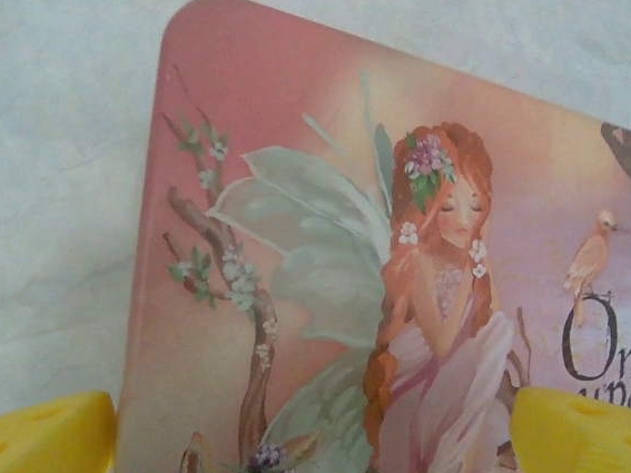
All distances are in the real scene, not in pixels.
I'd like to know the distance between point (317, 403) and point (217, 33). 82 millimetres
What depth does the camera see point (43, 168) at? 149 millimetres
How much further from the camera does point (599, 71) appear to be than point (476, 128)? 155 millimetres
